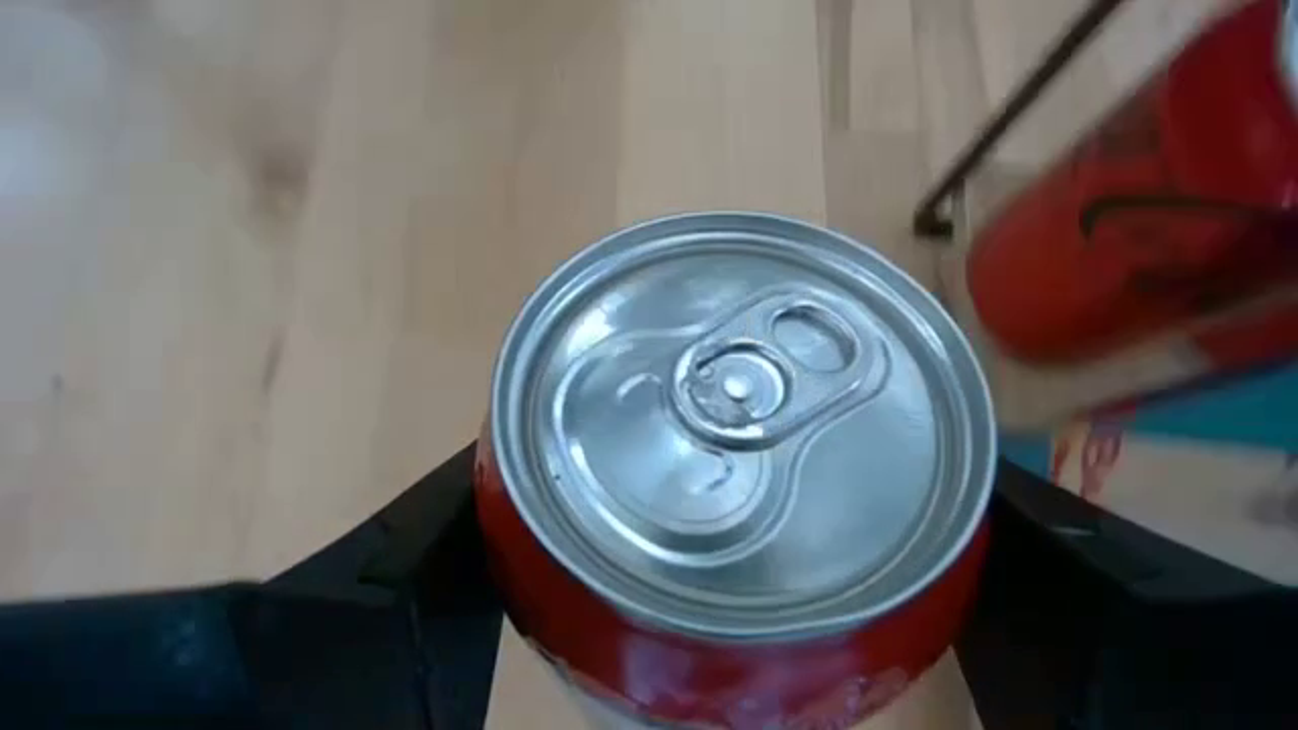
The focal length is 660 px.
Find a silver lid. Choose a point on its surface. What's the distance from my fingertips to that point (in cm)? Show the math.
Where the fingertips would meet: pixel (710, 481), depth ~ 10.9 cm
Silver lid: pixel (745, 434), depth ~ 7.3 cm
Ahead = object depth - fingertip depth = 7.3 - 10.9 = -3.6 cm
Right of the fingertips ~ 0.0 cm
Down from the fingertips ~ -1.1 cm
Total distance = sqrt(ahead**2 + right**2 + down**2) = sqrt((-3.6)**2 + 0.0**2 + (-1.1)**2) = 3.8 cm
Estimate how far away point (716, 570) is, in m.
0.07
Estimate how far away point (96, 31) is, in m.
0.33
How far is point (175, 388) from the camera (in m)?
0.28
